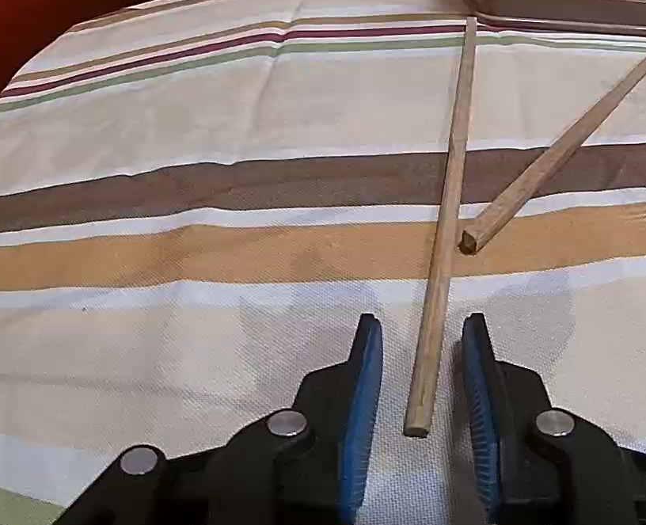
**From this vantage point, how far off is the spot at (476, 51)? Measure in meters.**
0.236 meters.

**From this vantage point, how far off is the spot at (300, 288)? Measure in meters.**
0.150 meters.

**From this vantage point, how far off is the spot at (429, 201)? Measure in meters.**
0.165 meters.

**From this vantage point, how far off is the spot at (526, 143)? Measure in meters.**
0.179 meters.

